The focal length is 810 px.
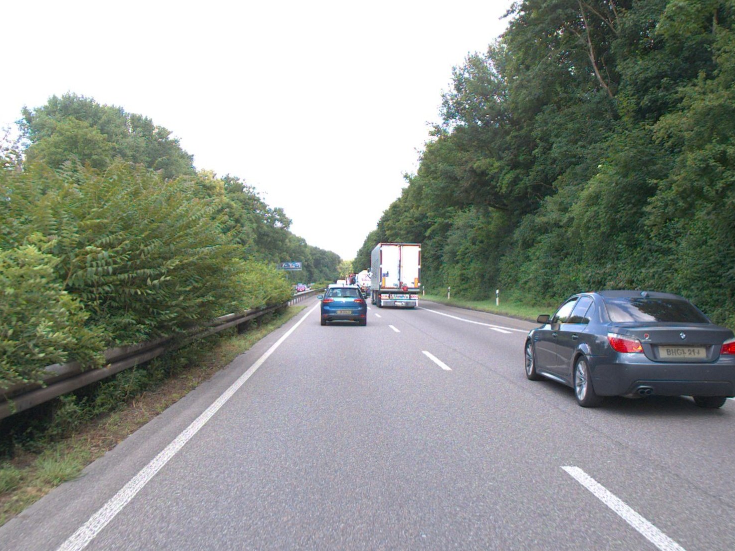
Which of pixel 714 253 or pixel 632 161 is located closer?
pixel 714 253

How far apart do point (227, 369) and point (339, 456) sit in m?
7.45

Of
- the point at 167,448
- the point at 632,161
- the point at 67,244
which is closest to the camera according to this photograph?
the point at 167,448

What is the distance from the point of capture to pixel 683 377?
28.1ft

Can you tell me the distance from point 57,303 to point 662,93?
31.1 meters

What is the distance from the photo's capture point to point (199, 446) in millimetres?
7656

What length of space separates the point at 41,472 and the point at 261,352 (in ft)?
38.3

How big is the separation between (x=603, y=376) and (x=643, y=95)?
91.8ft

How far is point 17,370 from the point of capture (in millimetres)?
6143

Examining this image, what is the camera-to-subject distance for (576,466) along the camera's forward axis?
6891 millimetres

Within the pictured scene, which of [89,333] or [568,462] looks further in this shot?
[89,333]

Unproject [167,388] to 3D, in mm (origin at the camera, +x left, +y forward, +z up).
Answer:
(2841, 11455, -1537)

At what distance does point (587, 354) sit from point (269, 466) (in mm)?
5148

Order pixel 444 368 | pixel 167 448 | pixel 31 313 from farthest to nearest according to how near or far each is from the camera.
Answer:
pixel 444 368 > pixel 167 448 > pixel 31 313

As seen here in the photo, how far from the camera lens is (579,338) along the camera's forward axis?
10.8m

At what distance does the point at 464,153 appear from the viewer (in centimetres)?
5736

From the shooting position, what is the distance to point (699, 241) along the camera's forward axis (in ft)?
87.8

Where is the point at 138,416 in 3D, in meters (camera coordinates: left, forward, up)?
(2.61, 9.19, -1.53)

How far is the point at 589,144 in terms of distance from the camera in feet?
125

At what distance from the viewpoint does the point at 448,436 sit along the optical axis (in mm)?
8446

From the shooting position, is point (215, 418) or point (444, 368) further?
point (444, 368)

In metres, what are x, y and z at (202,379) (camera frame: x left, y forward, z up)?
(2.63, 12.80, -1.57)

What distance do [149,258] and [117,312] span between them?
75 centimetres
